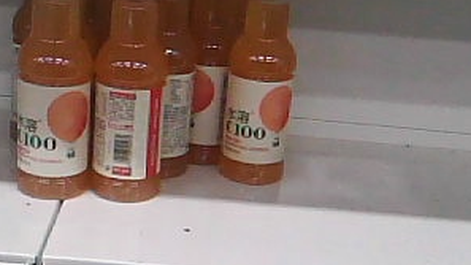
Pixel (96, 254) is 0.0 cm above the shelf.
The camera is 30.7 cm above the shelf.
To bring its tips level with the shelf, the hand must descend 23.3 cm.
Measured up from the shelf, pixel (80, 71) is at 11.5 cm.
